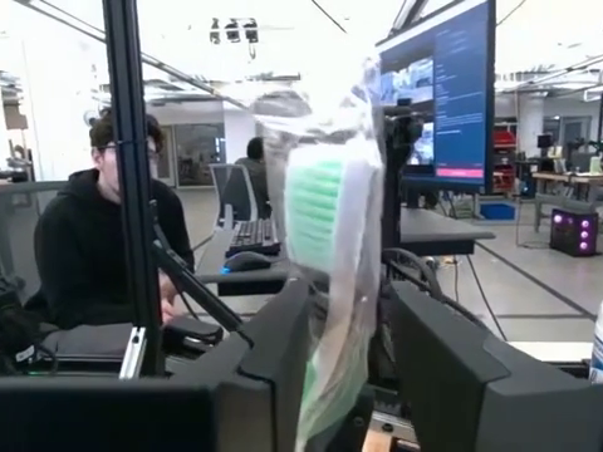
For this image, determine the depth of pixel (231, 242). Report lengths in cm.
~121.5cm
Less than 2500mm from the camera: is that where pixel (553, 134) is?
No
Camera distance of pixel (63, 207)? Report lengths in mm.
~1182mm
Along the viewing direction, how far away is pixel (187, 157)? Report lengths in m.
~4.737m
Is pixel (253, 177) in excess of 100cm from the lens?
Yes
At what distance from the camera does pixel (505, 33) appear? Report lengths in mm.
~4604mm
